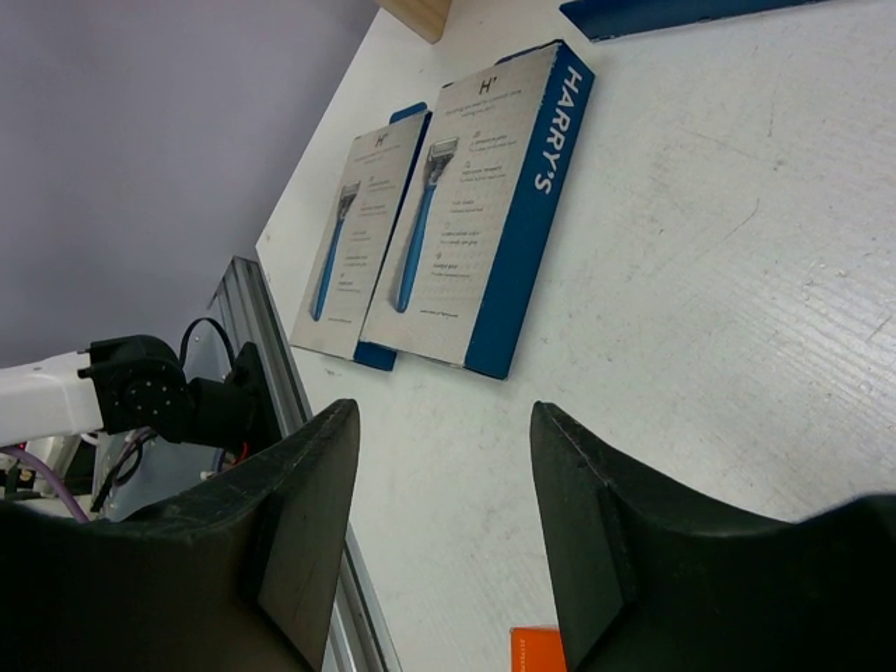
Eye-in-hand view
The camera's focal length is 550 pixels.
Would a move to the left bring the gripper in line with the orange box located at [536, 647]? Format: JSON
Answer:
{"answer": false}
